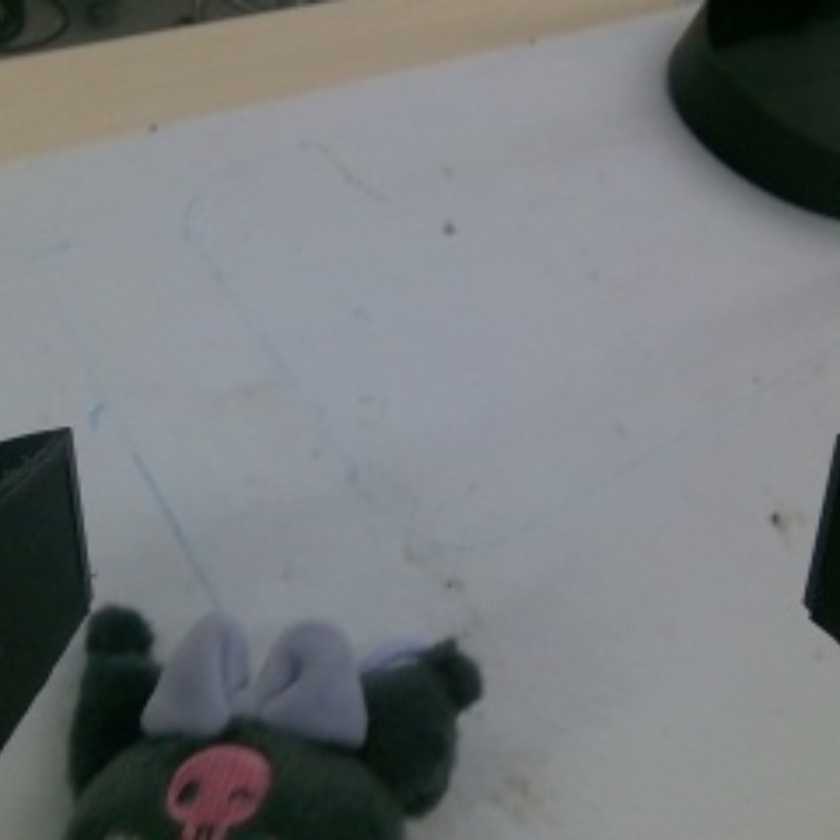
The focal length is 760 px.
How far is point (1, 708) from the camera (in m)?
0.073
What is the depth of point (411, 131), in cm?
32.2
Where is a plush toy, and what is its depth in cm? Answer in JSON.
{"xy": [302, 754], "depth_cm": 14.1}
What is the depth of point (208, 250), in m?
0.267
